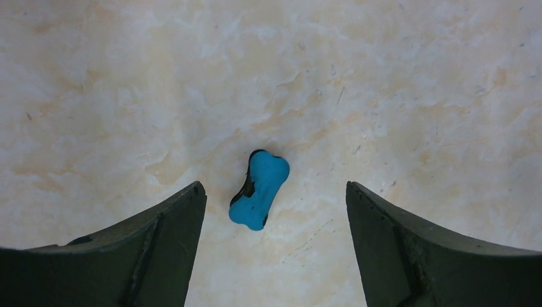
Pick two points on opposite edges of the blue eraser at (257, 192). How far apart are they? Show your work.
Actual size ≈ 7.0 cm
Edges: (244, 224), (273, 156)
Size in the image = √((273 − 244)² + (224 − 156)²) = 74 px
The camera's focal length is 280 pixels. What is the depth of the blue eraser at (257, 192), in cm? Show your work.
Distance = focal length × actual size ÷ size in the image = 280 × 7.0 ÷ 74 = 26.5 cm
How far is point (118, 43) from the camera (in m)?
0.26
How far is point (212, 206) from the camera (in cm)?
27.6
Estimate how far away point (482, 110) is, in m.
0.28
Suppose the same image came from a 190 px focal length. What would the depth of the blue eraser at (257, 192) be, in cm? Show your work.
Distance = focal length × actual size ÷ size in the image = 190 × 7.0 ÷ 74 = 18.0 cm
